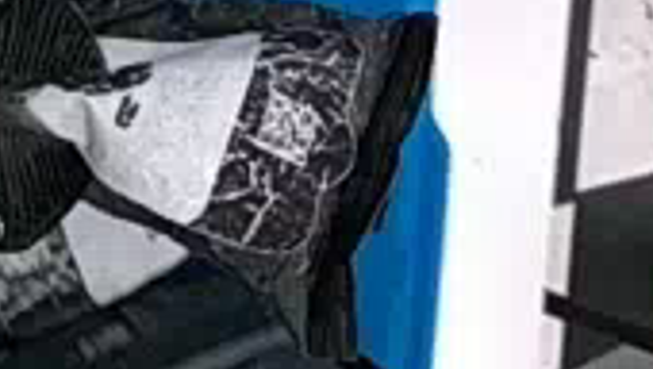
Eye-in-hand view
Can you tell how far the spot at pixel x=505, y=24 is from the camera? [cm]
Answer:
Roughly 41.6 centimetres.
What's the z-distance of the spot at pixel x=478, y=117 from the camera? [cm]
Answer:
The camera is 41.7 centimetres from the spot at pixel x=478, y=117.
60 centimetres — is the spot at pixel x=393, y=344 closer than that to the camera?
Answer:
yes
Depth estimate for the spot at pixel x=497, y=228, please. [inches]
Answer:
It's 17.6 inches away.
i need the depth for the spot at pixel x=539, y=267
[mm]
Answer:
481 millimetres from the camera.
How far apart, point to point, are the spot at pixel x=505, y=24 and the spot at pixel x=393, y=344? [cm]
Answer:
That's roughly 19.1 centimetres.
